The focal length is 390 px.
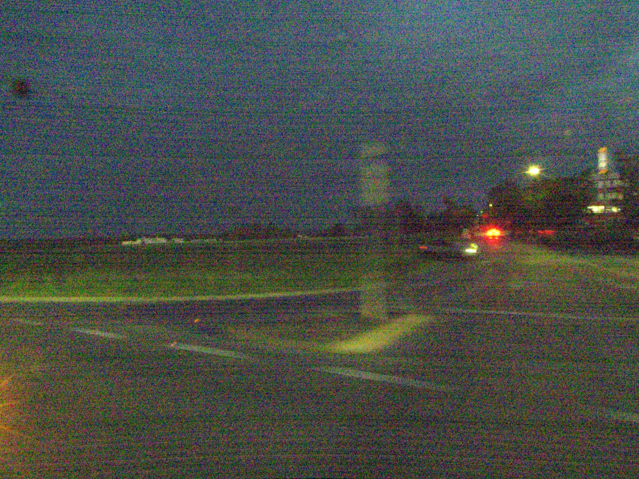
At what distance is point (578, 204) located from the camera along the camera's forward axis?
41.8 metres

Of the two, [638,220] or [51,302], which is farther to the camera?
[638,220]

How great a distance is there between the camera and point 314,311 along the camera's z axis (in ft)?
33.4

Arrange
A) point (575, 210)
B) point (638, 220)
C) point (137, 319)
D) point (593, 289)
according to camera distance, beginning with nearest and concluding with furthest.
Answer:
point (137, 319)
point (593, 289)
point (575, 210)
point (638, 220)

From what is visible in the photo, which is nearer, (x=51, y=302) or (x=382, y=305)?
(x=382, y=305)

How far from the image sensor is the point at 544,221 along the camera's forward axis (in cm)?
4719

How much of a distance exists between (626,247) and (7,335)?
147 feet

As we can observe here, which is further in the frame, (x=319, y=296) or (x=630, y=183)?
(x=630, y=183)

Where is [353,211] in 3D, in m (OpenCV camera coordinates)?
(0.73, -0.59, 8.53)

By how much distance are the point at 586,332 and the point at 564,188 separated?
141 ft

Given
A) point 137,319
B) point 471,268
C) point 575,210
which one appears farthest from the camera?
point 575,210

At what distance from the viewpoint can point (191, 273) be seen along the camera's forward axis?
15.0 metres

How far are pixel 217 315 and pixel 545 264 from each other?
23237 millimetres

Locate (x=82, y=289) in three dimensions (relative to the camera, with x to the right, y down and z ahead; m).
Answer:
(-8.57, 1.74, 14.11)

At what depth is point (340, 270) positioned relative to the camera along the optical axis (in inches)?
732

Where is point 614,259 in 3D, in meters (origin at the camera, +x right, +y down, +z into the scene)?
(21.30, 1.36, 28.36)

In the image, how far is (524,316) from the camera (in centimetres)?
897

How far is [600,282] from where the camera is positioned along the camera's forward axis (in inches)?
622

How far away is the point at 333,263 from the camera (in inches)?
846

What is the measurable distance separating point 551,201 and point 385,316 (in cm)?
4665

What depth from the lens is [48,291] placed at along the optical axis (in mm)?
14094

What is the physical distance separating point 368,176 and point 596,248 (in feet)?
131

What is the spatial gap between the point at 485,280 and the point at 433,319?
10.6 m
